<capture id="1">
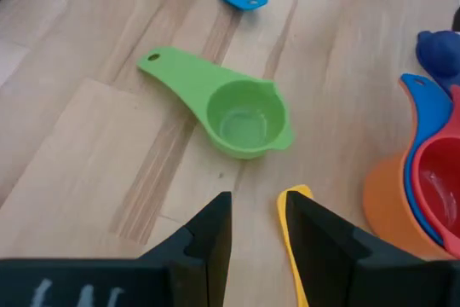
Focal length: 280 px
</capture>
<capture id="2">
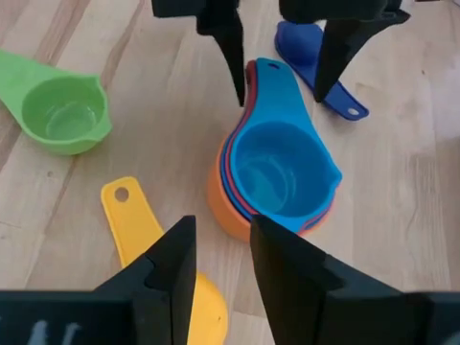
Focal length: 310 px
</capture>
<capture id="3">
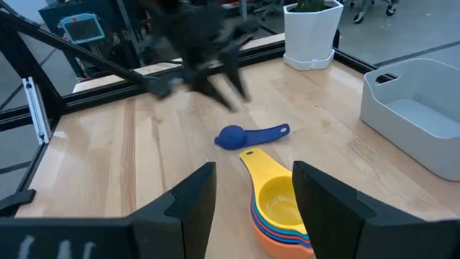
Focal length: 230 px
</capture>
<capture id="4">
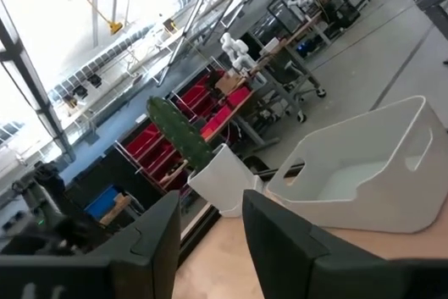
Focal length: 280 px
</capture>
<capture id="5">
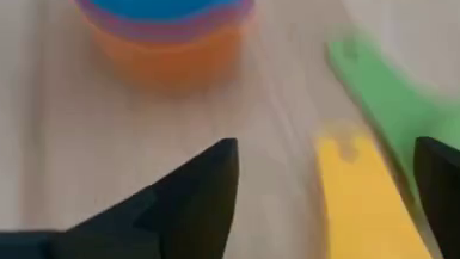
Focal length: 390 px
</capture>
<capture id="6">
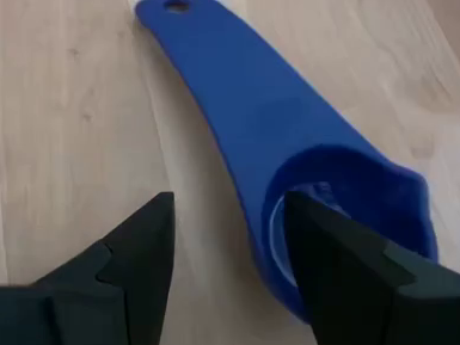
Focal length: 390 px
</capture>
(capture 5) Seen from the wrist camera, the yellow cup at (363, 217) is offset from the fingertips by 2.0 cm to the right.
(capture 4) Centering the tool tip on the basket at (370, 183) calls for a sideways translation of 16.5 cm to the right.
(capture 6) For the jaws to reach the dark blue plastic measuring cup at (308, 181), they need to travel 2.5 cm to the right, 0.3 cm up and 1.0 cm forward.
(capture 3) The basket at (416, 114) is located 44.1 cm from the end effector's fingertips.
